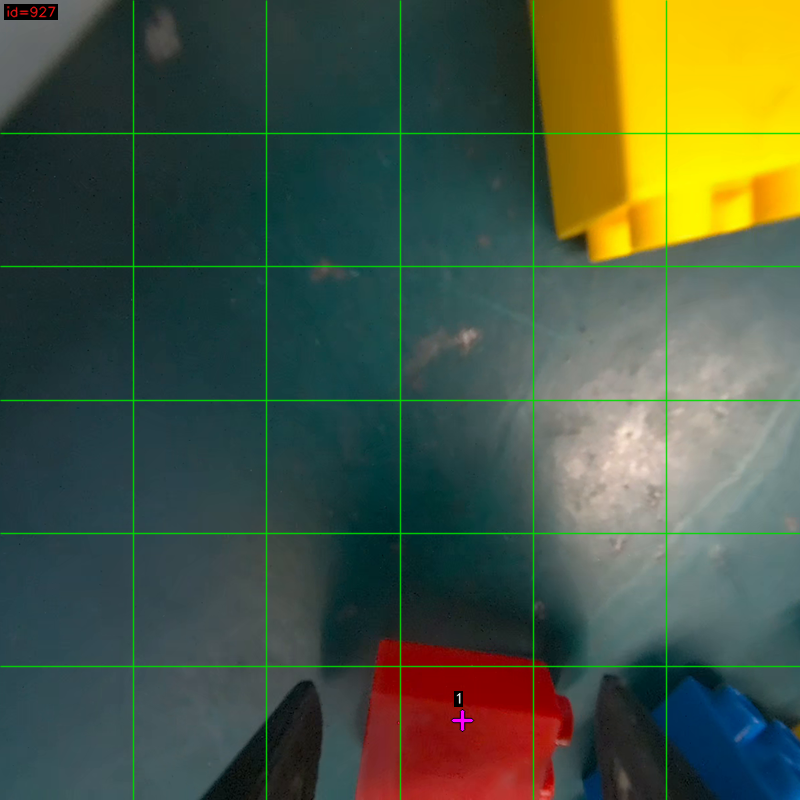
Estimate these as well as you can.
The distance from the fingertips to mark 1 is 0.8 cm.
